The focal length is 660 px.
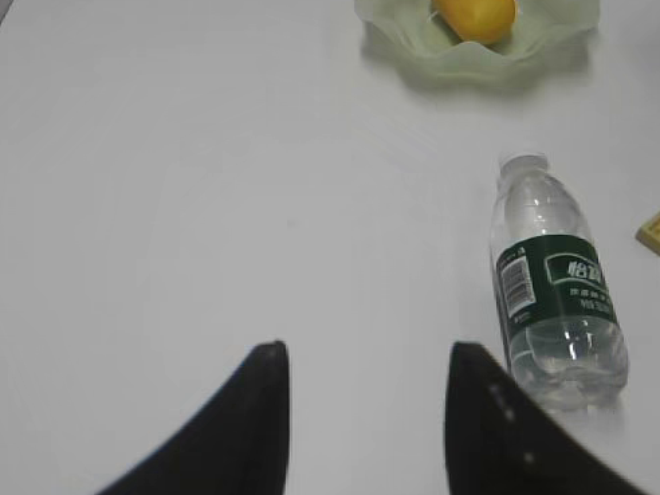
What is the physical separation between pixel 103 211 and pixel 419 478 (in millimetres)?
280

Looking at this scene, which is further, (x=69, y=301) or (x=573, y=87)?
(x=573, y=87)

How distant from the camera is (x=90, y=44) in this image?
59.6cm

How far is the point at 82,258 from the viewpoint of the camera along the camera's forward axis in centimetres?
44.7

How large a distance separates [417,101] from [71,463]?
14.07 inches

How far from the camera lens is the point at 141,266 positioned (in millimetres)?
442

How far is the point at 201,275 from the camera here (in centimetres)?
43.5

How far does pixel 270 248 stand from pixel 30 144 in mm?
219

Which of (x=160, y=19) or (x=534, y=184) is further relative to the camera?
(x=160, y=19)

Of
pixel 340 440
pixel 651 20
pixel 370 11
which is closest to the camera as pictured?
pixel 340 440

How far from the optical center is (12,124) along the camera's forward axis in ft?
1.748

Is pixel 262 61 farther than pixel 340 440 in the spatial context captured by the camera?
Yes

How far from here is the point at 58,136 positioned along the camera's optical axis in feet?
1.713

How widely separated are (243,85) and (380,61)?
12.1cm

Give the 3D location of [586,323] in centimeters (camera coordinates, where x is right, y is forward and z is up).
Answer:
(13.3, 34.1, -3.9)

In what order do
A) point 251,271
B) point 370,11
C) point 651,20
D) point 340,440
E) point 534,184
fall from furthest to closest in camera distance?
point 651,20, point 370,11, point 251,271, point 534,184, point 340,440

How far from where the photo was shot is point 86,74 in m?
0.569

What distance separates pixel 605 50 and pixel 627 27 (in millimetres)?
44

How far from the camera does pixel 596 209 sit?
0.458m

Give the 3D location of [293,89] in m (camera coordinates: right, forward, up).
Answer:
(-0.031, 0.549, 0.133)

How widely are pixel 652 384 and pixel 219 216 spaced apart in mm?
293

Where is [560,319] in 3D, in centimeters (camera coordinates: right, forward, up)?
(12.0, 34.3, -3.8)

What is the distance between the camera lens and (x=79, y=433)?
1.223 ft
